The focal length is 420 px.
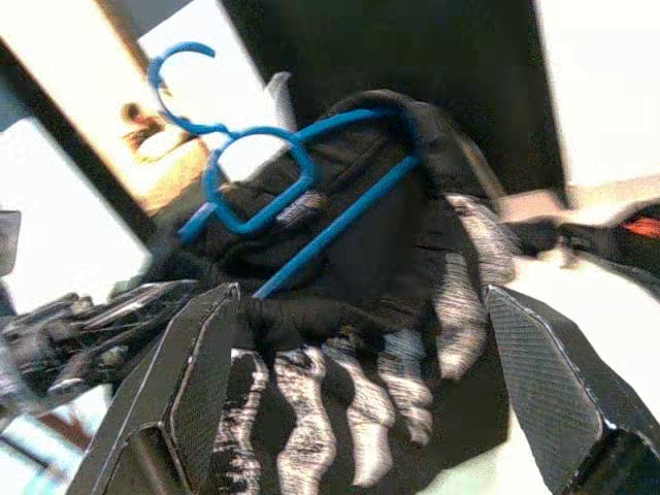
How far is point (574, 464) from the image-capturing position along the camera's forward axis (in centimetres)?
7.6

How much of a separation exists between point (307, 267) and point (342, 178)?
75 millimetres

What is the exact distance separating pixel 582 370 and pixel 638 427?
1.1 centimetres

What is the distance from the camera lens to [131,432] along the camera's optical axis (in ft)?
0.219

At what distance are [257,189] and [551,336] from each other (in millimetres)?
279

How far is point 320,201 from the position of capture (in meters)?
0.332

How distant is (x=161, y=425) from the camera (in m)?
0.069

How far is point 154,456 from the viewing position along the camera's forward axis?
0.067 meters

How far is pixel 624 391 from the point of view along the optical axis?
0.236 feet

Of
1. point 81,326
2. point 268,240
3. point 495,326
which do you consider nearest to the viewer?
point 495,326

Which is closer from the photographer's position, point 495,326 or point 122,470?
point 122,470

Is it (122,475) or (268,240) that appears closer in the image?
(122,475)

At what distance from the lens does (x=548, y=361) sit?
83 mm

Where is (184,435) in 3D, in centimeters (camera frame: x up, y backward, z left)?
(-3.4, -7.2, 2.5)

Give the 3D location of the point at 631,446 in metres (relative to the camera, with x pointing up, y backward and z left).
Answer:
(-0.032, -0.065, -0.047)

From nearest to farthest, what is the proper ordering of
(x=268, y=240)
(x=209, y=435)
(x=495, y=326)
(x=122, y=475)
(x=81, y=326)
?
(x=122, y=475) < (x=209, y=435) < (x=495, y=326) < (x=81, y=326) < (x=268, y=240)

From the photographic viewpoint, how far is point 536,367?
0.290ft

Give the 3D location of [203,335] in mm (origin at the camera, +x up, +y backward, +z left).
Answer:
(-19, -86, 26)

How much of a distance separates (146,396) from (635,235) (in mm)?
1049

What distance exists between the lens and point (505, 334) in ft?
0.348

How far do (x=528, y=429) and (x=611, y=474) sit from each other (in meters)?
0.027
